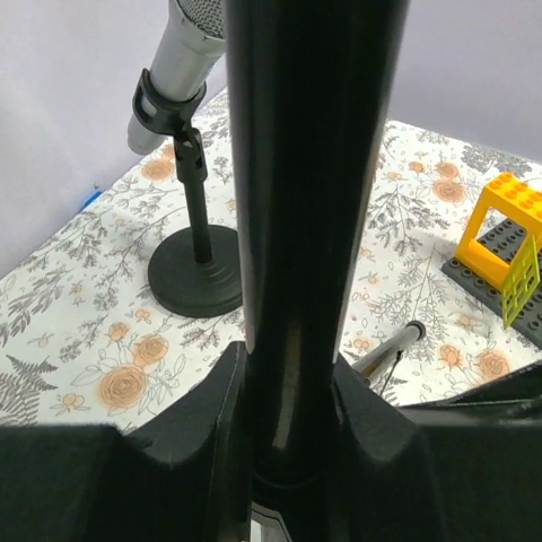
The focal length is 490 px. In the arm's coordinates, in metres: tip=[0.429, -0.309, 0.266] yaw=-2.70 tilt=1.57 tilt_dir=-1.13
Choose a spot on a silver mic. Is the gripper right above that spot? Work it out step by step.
Silver mic: at (190, 51)
Going straight down, the gripper lands at: (278, 531)
Offset right in the image ≈ -0.057 m
Offset up in the image ≈ 0.189 m
Image right, in the arm's axes = (cos(yaw), sin(yaw)) = (cos(-2.70), sin(-2.70)) = (-0.904, -0.427)
Image up, in the arm's axes = (-sin(yaw), cos(yaw)) = (0.427, -0.904)
Move = offset right × image right + offset up × image up = -0.057 × (-0.904, -0.427) + 0.189 × (0.427, -0.904) = (0.132, -0.147) m
Goal = tip + move = (0.429, -0.309) + (0.132, -0.147) = (0.561, -0.456) m
Length of the move = √(0.132² + (-0.147)²) = 0.198 m
Lined up (within 0.02 m)? 0.198 ≥ 0.02, so no
